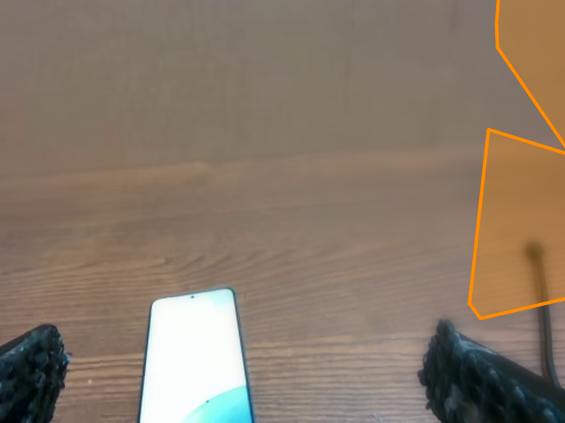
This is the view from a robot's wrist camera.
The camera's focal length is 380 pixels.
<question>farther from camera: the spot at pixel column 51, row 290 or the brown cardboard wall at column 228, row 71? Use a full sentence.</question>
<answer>Of the spot at pixel column 51, row 290 and the brown cardboard wall at column 228, row 71, the one sitting further away is the brown cardboard wall at column 228, row 71.</answer>
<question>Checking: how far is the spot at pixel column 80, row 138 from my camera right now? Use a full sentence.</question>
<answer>The image puts the spot at pixel column 80, row 138 at a depth of 58.4 cm.</answer>
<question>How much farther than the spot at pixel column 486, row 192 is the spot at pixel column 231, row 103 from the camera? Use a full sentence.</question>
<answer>Along the viewing axis, the spot at pixel column 231, row 103 lies beyond the spot at pixel column 486, row 192 by 8.4 cm.</answer>
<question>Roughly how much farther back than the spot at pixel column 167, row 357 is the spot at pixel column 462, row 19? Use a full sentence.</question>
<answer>The front-to-back separation from the spot at pixel column 167, row 357 back to the spot at pixel column 462, row 19 is 27.9 cm.</answer>
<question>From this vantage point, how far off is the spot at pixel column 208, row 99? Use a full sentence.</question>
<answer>Along the camera's viewing axis, the spot at pixel column 208, row 99 is 57.6 cm out.</answer>
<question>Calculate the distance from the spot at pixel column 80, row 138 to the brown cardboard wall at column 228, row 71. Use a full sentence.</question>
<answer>The straight-line distance between the spot at pixel column 80, row 138 and the brown cardboard wall at column 228, row 71 is 26.0 cm.</answer>
